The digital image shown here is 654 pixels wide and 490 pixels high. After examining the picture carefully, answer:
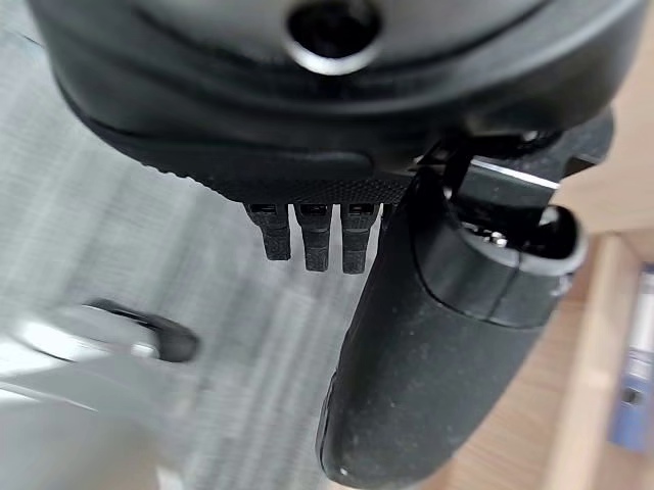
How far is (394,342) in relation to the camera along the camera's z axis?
66 millimetres

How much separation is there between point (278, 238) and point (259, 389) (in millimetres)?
496

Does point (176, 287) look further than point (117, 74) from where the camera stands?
Yes

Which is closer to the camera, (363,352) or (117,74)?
(117,74)

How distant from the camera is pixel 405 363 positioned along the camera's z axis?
0.07 m

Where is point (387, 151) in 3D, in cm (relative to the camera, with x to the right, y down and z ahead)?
(0.8, -1.9, 5.7)

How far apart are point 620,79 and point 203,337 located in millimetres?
563

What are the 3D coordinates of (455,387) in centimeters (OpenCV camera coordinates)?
(2.5, 2.9, 6.8)

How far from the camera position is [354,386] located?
0.07 metres

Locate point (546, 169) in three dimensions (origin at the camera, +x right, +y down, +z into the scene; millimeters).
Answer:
(37, -16, 57)

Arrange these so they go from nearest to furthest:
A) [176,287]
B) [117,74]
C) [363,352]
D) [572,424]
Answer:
1. [117,74]
2. [363,352]
3. [572,424]
4. [176,287]

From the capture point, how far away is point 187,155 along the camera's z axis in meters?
0.06

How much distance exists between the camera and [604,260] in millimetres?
345

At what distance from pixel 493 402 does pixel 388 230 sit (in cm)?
4.5

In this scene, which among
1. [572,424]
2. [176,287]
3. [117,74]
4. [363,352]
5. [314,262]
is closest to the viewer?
[117,74]

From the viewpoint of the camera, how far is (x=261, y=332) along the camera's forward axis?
1.858 ft

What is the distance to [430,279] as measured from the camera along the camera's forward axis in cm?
5.8

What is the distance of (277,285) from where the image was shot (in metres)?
0.58

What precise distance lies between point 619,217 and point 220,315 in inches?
21.67

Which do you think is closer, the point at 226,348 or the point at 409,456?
the point at 409,456

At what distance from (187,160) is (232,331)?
0.53 meters

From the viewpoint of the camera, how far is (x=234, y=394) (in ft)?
1.78

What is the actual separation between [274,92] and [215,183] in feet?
0.12
